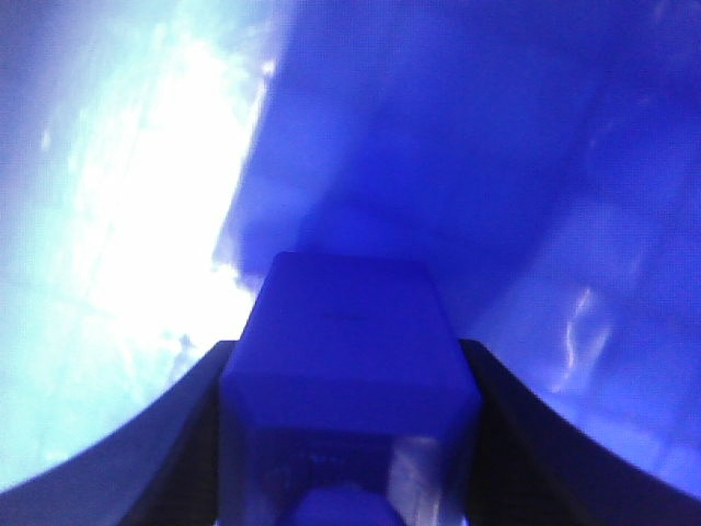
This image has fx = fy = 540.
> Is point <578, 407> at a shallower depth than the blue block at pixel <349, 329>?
No
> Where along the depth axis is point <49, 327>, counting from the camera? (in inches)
Depth: 7.4 inches.
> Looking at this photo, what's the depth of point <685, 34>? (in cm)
The depth is 16.6 centimetres.
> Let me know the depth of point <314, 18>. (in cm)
Depth: 17.2 centimetres.
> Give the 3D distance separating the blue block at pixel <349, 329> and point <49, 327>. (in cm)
I'd say 13.8 centimetres.
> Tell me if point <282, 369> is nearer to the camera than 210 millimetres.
Yes
